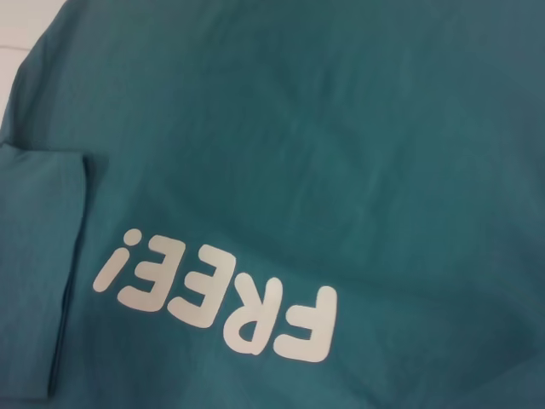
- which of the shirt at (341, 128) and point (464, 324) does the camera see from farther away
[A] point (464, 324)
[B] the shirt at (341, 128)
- B
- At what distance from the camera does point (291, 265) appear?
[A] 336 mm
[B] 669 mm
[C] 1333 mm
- A
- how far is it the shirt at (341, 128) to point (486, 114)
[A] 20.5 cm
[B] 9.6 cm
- B
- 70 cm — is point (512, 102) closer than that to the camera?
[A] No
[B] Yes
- B
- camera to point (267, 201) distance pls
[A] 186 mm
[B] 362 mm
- B
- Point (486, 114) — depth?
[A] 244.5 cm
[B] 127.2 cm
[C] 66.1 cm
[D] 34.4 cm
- D
